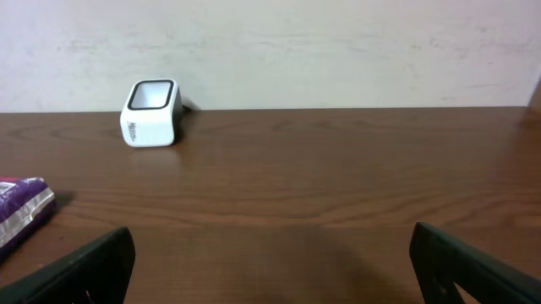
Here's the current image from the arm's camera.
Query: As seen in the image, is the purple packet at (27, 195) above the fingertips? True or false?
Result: True.
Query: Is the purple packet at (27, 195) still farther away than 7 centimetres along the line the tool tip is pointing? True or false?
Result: True
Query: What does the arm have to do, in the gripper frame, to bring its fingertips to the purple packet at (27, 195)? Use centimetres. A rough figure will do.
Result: You'd move 27 centimetres left, 10 centimetres down and 19 centimetres forward.
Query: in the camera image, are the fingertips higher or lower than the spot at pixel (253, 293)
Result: In the camera image, the fingertips appear higher than the spot at pixel (253, 293).
